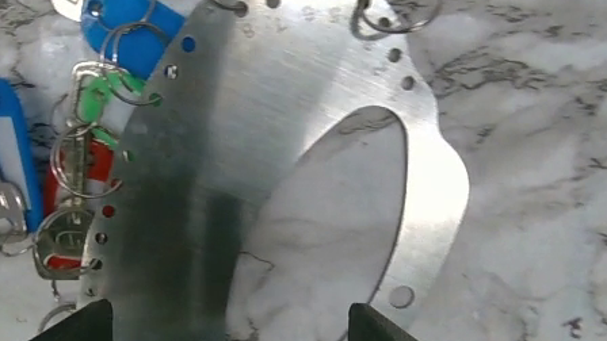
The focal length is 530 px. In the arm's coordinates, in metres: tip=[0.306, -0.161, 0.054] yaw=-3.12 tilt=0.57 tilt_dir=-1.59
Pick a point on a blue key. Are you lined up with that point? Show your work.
Blue key: at (115, 4)
Going straight down, the gripper lands at: (231, 269)
Offset right in the picture ≈ -0.032 m
Offset up in the picture ≈ 0.085 m
Picture right, in the arm's axes = (cos(yaw), sin(yaw)) = (cos(-3.12), sin(-3.12)) = (-1.000, -0.022)
Picture up, in the arm's axes = (-sin(yaw), cos(yaw)) = (0.022, -1.000)
Move = offset right * picture right + offset up * picture up = -0.032 * (-1.000, -0.022) + 0.085 * (0.022, -1.000) = (0.034, -0.084) m
Target = tip + move = (0.306, -0.161) + (0.034, -0.084) = (0.340, -0.245) m
Distance to move = sqrt(0.034^2 + (-0.084)^2) = 0.091 m
Lined up (within 0.02 m)? 0.091 >= 0.02, so no
